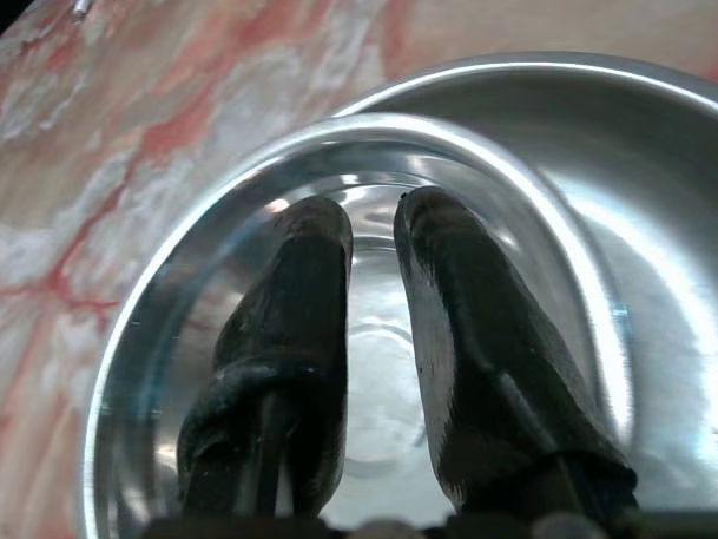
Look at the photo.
(1) The bowl located at [159, 336] — depth? Give it in inches. A rough figure will do.
Solution: 6 inches
(2) distance from the spot at [375, 130] to the bowl located at [159, 336]? Give it in inches. A rough figure will do.
Solution: 4 inches
(3) Determine the additional camera distance of the spot at [130, 201] over the spot at [488, 245]. Give it in inches. A rough figure will do.
Solution: 9 inches
(4) Estimate how far the spot at [130, 201] lies from the spot at [469, 240] in the physical scene. Give it in inches. A rough figure will do.
Solution: 11 inches
